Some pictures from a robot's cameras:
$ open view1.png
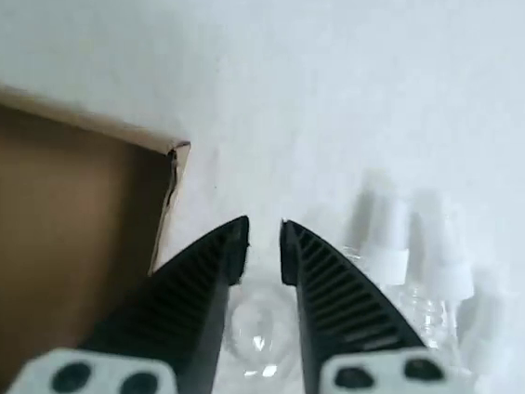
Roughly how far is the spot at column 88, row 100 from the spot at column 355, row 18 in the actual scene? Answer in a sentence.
The distance is about 5.2 inches.

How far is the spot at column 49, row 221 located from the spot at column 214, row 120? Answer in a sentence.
It comes to 3.5 inches.

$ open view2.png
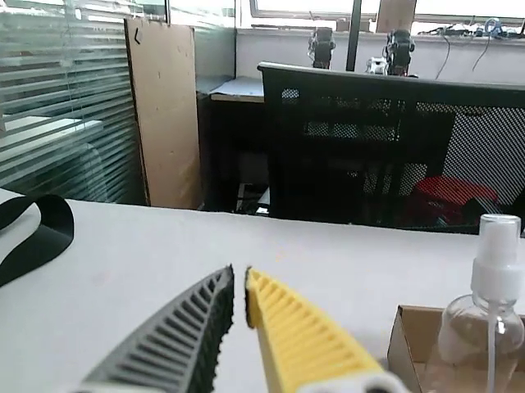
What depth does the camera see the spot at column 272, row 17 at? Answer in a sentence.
It's 72.4 inches away.

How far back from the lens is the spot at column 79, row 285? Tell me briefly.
13.7 inches or so.

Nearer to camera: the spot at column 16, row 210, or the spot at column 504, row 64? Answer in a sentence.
I'd say the spot at column 16, row 210.

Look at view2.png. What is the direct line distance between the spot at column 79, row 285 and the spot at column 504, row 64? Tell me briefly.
Roughly 79.5 inches in a straight line.

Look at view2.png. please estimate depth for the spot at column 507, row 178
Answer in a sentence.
I'd estimate 25.0 inches.

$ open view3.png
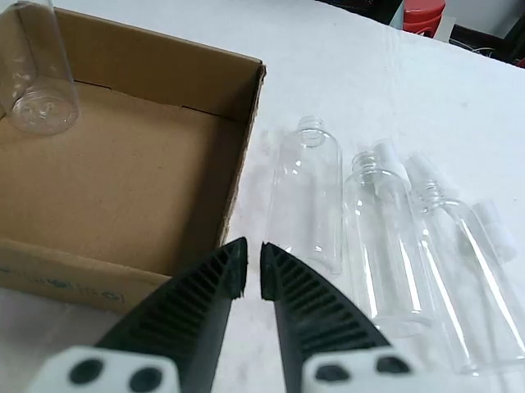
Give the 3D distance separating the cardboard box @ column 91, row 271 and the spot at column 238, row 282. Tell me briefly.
About 2.2 inches apart.

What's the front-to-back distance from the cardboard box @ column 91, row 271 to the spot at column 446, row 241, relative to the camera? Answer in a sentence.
Depth difference is 4.0 inches.

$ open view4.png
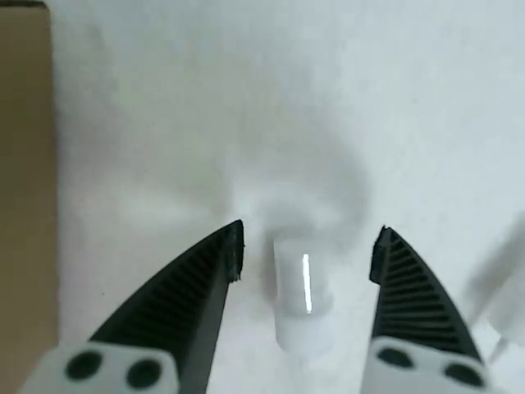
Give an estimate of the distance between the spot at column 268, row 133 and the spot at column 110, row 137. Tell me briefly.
roughly 2.5 inches

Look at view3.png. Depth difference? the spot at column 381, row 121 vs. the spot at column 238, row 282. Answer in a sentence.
The spot at column 381, row 121 is 6.8 inches farther back.

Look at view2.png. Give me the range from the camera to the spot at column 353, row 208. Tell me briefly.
27.7 inches.

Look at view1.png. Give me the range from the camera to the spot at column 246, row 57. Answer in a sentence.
It's 7.9 inches away.

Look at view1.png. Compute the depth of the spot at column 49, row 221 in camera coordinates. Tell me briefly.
7.8 inches.

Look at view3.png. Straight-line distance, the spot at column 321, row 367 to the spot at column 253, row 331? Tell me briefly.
Roughly 4.8 inches.

